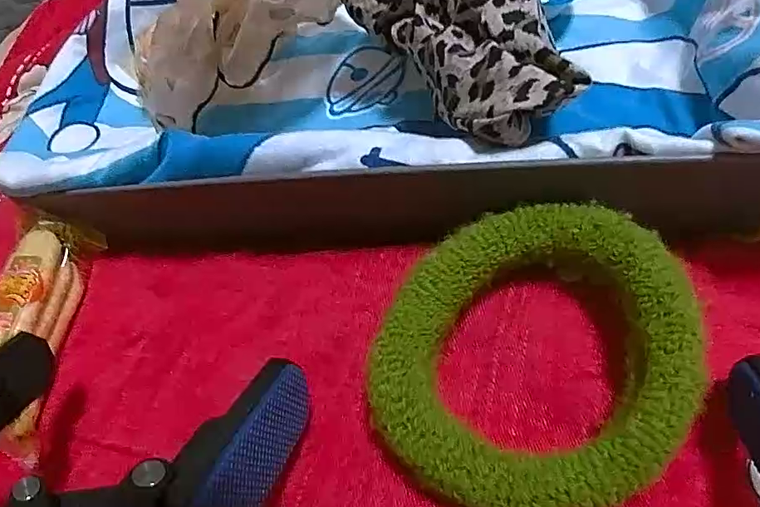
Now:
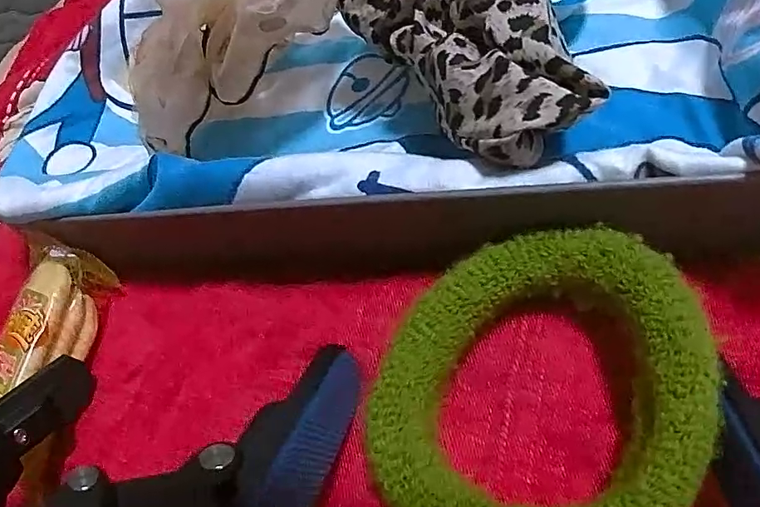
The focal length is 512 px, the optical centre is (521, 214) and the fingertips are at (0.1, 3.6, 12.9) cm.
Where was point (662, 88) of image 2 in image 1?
[641, 84]
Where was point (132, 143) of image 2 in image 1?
[136, 124]
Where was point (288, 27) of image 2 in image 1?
[295, 17]
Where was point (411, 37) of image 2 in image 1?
[411, 29]
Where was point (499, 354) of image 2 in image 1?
[488, 318]
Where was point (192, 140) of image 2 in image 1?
[198, 120]
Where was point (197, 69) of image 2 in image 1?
[207, 53]
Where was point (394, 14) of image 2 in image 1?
[395, 7]
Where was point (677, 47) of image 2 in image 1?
[657, 46]
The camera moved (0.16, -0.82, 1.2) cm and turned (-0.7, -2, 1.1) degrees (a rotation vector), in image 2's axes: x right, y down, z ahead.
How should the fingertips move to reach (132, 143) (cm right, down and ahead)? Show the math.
Match in image 1: (136, 124)
Lens distortion: significant, but it mostly cancels in the depth
Corrected for the turn = (136, 124) rotated by (0.7, 2, -1.1) degrees = (161, 127)
Parallax in x = 161 − 132 = 29 px
Pixels from centre = 161 − 521 = -360 px
Depth = (focal length × move right − pixels from centre × move ahead) / parallax = (512 × 0.16 − (-360) × 1.2) / 29 = (81.92 − (-432)) / 29 = 513.92 / 29 = 17.7 cm
Right of the camera ≈ -17.3 cm
Down from the camera ≈ -3.2 cm
Offset = (right, down, depth) − fingertips = (-17.3, -3.2, 17.7) − (0.1, 3.6, 12.9) = (-17.4, -6.8, 4.8) cm
Between the fingers? no
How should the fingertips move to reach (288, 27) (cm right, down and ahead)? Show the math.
Match in image 1: (295, 17)
Lens distortion: significant, but it mostly cancels in the depth
Corrected for the turn = (295, 17) rotated by (0.7, 2, -1.1) degrees = (311, 17)
Parallax in x = 311 − 288 = 23 px
Pixels from centre = 311 − 521 = -210 px
Depth = (focal length × move right − pixels from centre × move ahead) / parallax = (512 × 0.16 − (-210) × 1.2) / 23 = (81.92 − (-252)) / 23 = 333.92 / 23 = 14.5 cm
Right of the camera ≈ -7.5 cm
Down from the camera ≈ -6.0 cm
Offset = (right, down, depth) − fingertips = (-7.5, -6.0, 14.5) − (0.1, 3.6, 12.9) = (-7.6, -9.6, 1.6) cm
Between the fingers? no
